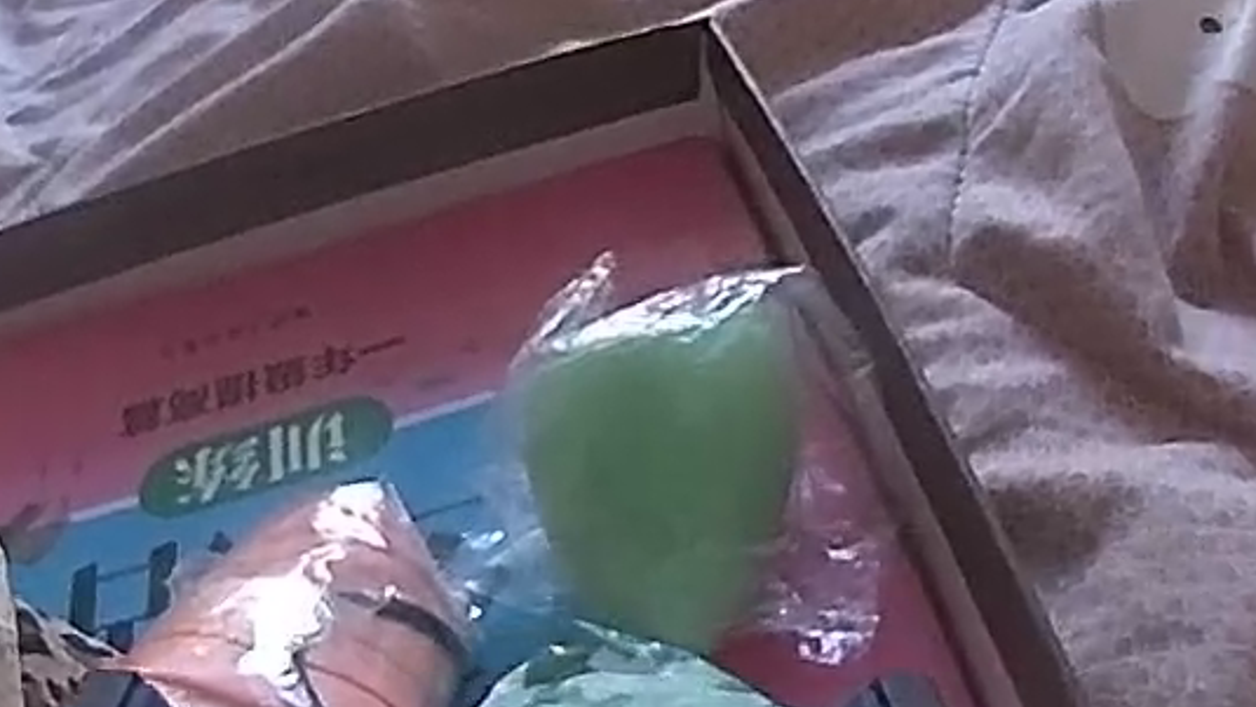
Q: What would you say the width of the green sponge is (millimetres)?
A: 39
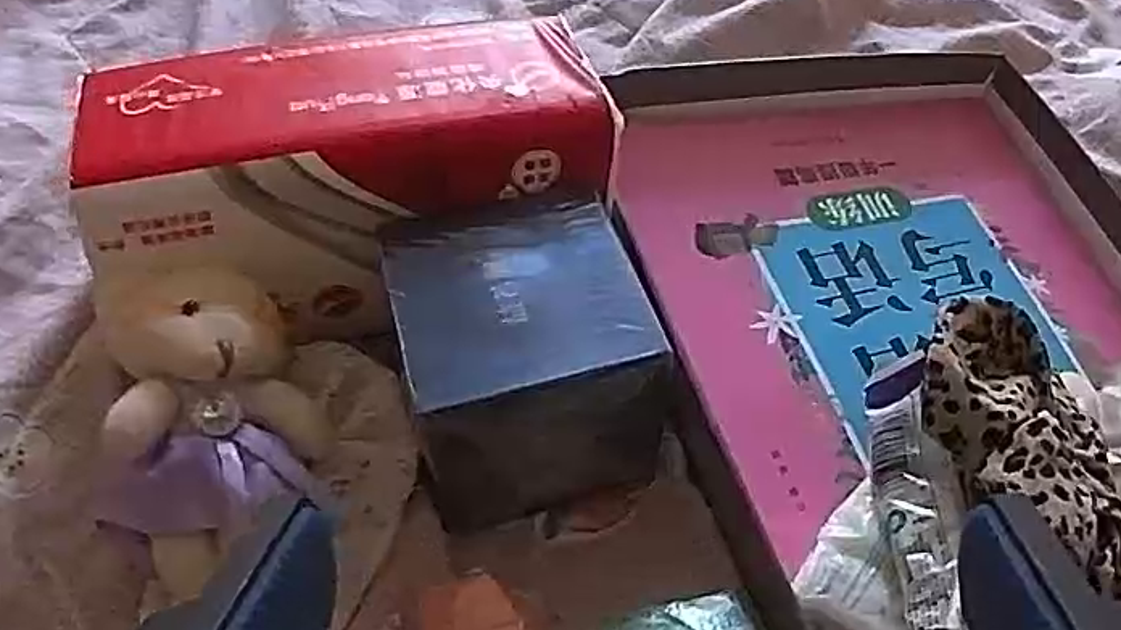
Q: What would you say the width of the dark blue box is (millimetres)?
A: 74
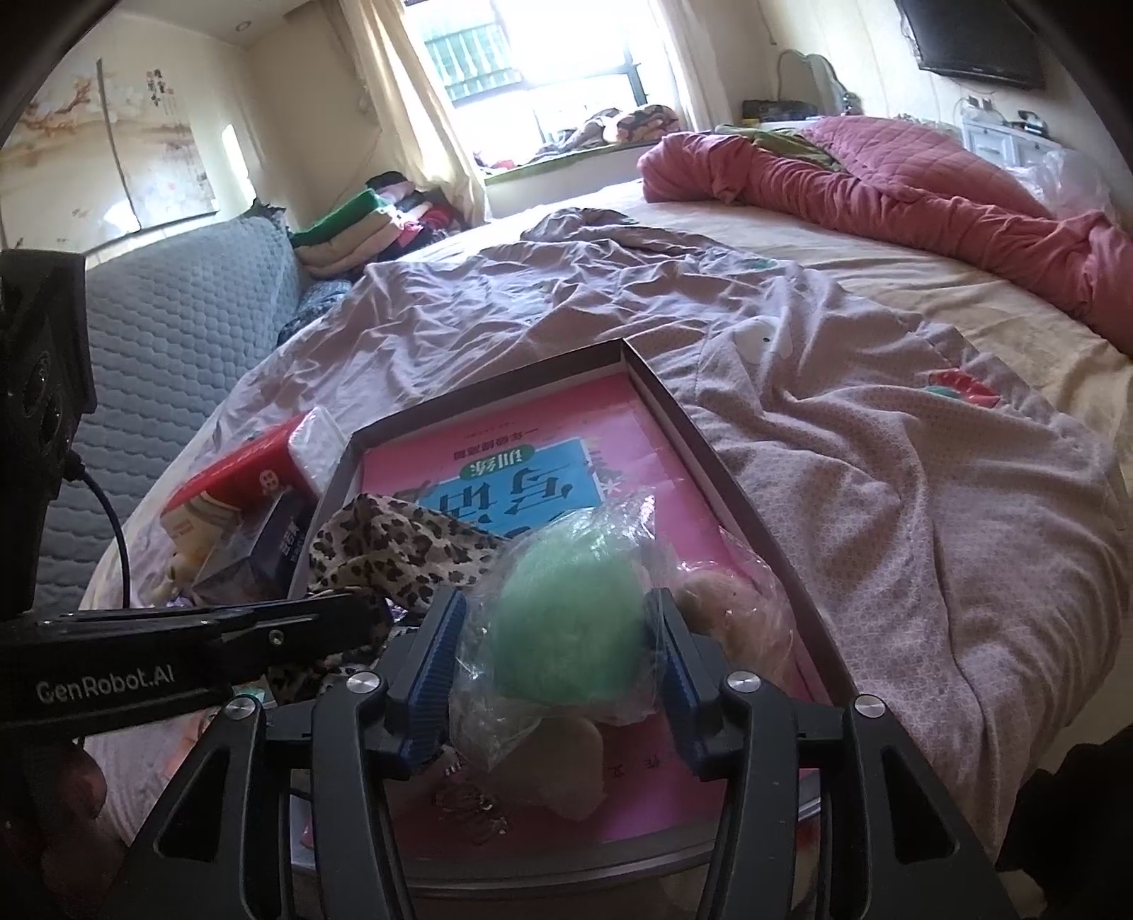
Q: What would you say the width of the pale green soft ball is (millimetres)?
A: 38
